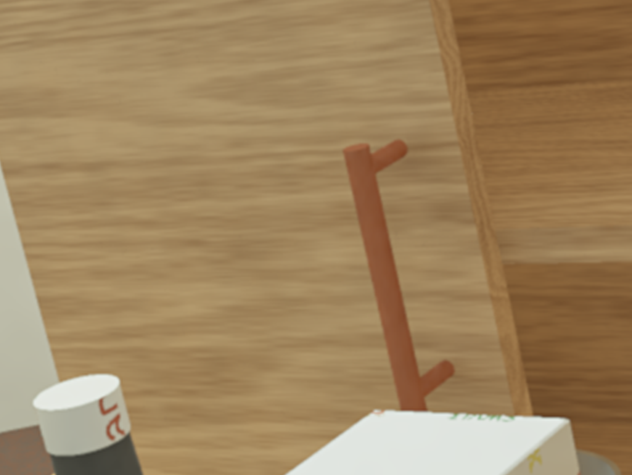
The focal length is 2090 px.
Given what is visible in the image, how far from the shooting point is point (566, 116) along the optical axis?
1.036 metres

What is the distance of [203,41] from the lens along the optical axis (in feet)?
2.970

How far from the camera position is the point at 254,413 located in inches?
37.93

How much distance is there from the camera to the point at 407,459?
63.2cm

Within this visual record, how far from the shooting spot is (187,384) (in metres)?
0.981

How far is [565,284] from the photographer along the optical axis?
1150 mm

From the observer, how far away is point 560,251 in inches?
33.78

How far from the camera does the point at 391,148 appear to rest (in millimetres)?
857

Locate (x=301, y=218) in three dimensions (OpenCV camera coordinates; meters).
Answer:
(-0.006, -0.008, 0.909)

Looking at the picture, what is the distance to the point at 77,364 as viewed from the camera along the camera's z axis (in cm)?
101.7
